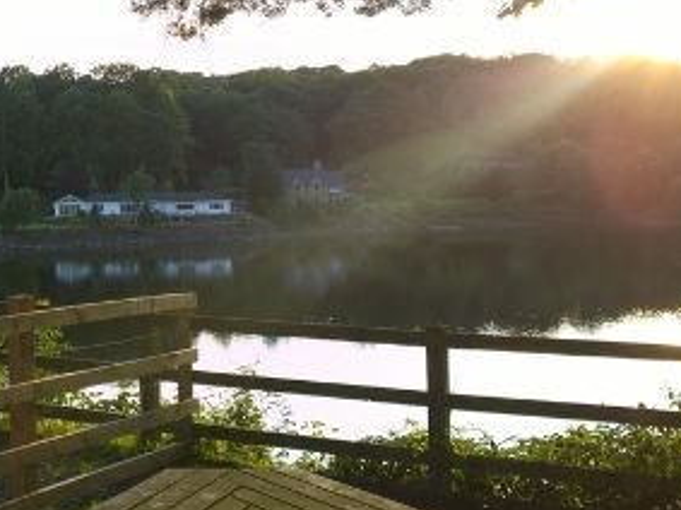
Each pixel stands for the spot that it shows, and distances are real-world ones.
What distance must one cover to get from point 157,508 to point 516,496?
3205 mm

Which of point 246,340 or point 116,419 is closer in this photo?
point 116,419

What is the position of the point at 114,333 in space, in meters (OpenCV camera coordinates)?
(-5.28, 1.83, 27.02)

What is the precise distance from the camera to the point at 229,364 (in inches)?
805

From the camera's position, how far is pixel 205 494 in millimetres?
4061

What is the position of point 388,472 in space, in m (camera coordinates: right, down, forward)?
(0.28, 1.29, 7.12)

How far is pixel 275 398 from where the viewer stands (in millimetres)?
10352

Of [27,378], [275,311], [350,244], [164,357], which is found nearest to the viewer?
[27,378]

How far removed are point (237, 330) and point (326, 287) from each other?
36.7 meters

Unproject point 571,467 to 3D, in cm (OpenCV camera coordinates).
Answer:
(120, 111, 636)

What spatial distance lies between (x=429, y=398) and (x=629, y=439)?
45.1 inches

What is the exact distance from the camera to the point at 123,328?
27.9m

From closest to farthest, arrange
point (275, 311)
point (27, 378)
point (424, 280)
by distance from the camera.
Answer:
1. point (27, 378)
2. point (275, 311)
3. point (424, 280)

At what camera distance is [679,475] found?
6234mm

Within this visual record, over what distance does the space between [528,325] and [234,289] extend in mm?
19111

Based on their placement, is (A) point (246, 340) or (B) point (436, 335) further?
(A) point (246, 340)

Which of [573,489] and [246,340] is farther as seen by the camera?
[246,340]

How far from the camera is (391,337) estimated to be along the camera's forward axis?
7.05 m

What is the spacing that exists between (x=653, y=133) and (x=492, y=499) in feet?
223

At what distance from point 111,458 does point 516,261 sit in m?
48.9

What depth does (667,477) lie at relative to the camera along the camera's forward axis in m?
6.20

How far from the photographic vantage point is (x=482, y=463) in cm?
665

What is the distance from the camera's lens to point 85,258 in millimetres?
76591
